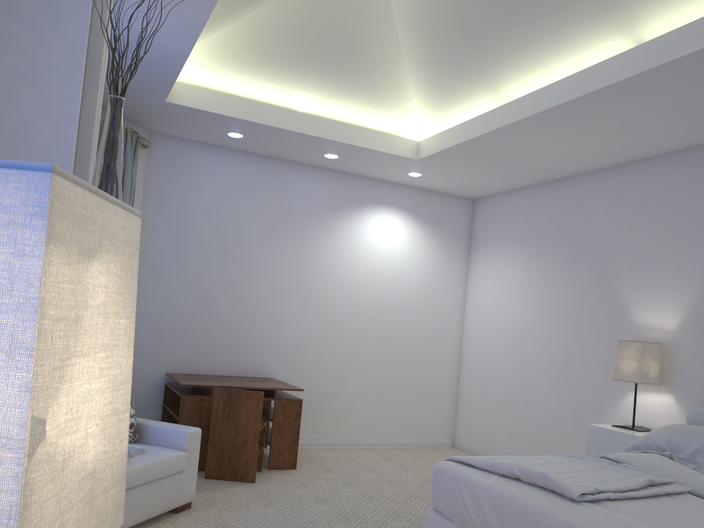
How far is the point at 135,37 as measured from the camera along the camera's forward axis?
3.26 m

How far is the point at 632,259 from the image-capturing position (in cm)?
443

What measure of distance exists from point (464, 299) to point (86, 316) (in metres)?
5.84

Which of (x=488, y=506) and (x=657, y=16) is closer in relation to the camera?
(x=488, y=506)

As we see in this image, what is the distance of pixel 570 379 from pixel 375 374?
69.4 inches

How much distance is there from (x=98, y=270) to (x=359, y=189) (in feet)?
17.3

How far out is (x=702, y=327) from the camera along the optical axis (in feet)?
12.7

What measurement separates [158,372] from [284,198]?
1805 millimetres

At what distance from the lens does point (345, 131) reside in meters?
4.76

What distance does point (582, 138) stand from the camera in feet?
13.6

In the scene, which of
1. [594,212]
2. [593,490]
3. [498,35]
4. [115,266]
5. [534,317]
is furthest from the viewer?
[534,317]

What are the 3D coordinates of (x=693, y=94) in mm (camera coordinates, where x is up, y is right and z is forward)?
(899, 1817, 3309)

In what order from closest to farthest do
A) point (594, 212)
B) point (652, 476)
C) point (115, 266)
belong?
point (115, 266)
point (652, 476)
point (594, 212)

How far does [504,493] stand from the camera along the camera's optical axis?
2427 mm

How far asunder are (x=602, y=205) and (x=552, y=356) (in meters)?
1.27

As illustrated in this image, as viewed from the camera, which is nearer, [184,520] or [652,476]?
[652,476]

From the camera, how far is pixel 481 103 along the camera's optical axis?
14.5ft

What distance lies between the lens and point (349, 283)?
563 cm

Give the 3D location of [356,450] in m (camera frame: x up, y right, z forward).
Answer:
(-1.67, 0.04, 5.41)

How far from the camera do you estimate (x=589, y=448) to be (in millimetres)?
4011

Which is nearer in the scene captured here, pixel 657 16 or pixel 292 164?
pixel 657 16

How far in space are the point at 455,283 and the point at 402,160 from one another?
5.29ft

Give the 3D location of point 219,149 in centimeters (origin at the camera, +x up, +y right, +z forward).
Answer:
(95, -110, 518)
